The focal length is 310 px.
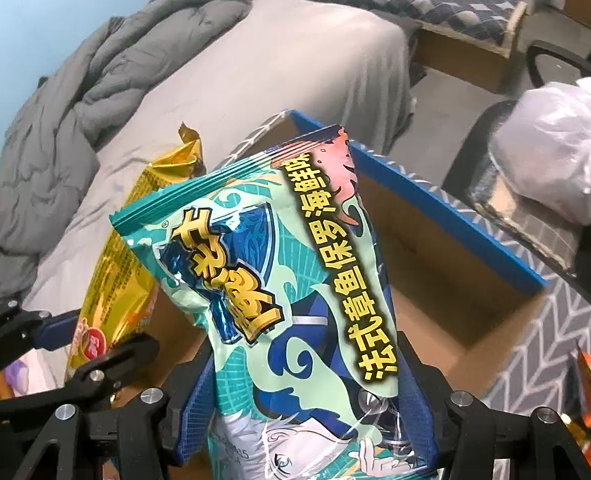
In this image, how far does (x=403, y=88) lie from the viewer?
99.4cm

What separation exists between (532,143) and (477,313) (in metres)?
0.331

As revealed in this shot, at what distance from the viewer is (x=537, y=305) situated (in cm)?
13.0

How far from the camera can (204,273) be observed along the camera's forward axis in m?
0.105

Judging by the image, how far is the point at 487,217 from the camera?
1.428 ft

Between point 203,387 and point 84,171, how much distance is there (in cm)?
114.7

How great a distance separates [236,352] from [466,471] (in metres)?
0.076

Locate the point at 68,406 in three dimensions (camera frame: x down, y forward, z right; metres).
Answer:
(0.045, 0.060, -0.064)

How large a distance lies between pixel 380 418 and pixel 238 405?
46 millimetres

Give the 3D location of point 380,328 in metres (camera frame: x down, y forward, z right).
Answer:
(0.029, 0.097, 0.028)

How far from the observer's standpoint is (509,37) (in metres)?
0.795

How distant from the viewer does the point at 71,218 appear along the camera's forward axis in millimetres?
904

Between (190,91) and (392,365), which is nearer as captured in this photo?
(392,365)

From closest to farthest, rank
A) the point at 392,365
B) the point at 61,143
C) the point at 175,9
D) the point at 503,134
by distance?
the point at 392,365 → the point at 503,134 → the point at 61,143 → the point at 175,9

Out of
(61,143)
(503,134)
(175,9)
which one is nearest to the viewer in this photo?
(503,134)

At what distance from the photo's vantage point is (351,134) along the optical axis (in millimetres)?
945

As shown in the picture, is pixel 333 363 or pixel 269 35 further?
pixel 269 35

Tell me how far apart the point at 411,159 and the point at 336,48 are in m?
0.513

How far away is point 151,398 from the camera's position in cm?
7.0

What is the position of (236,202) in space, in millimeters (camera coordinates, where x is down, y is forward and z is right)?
(-13, 109, -21)

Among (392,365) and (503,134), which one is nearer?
(392,365)

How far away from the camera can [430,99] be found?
1.195 meters

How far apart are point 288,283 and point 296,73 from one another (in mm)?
858
